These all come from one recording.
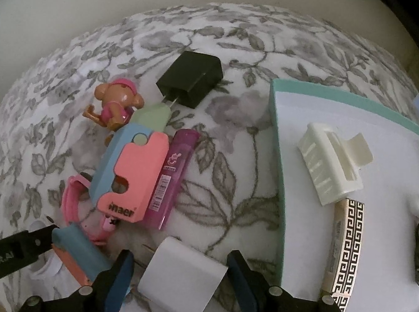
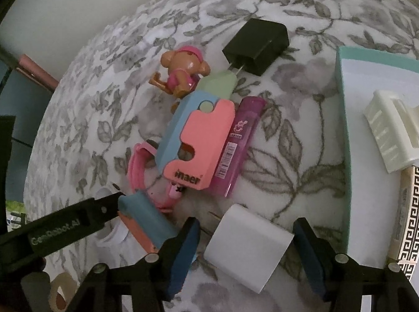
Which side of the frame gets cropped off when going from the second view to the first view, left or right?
Left.

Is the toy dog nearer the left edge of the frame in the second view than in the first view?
No.

